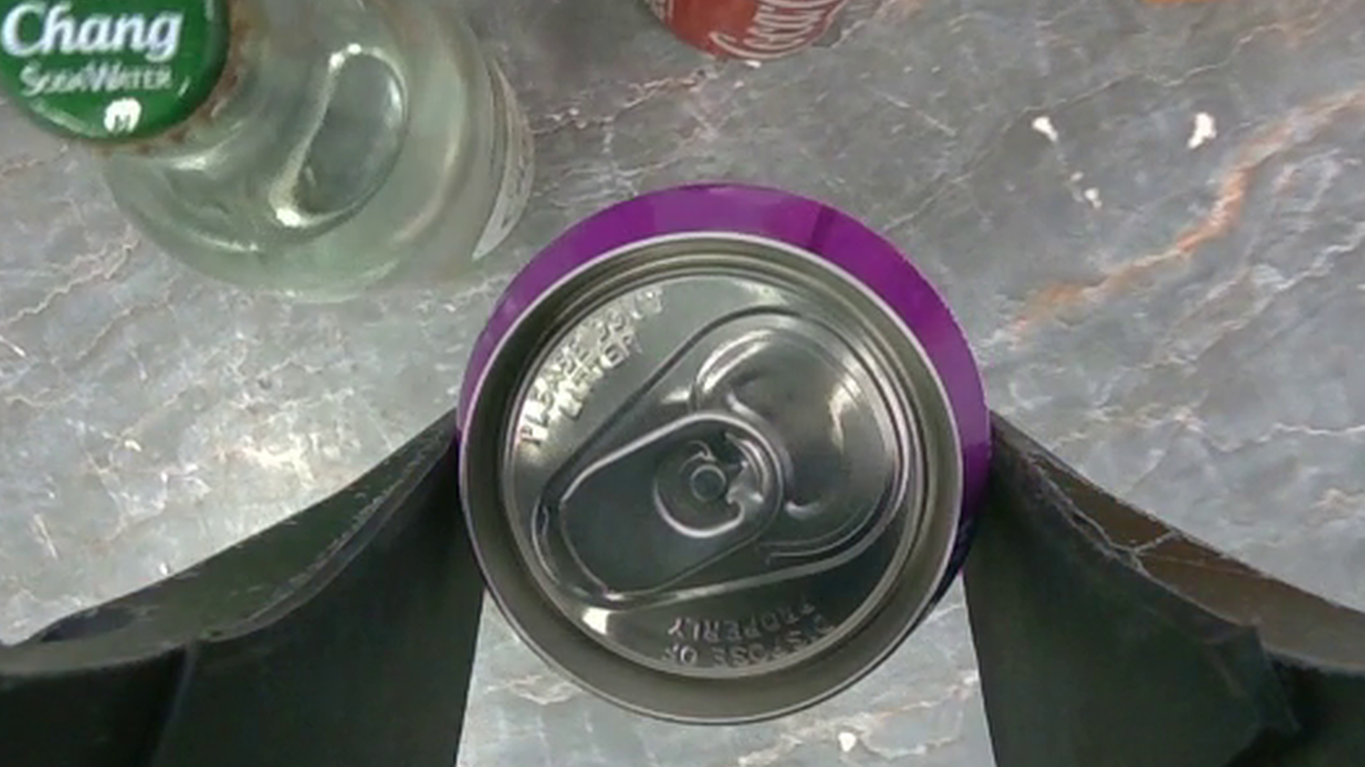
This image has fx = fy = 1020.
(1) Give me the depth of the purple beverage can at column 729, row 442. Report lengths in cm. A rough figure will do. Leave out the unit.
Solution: 11
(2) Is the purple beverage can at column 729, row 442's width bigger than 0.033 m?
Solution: yep
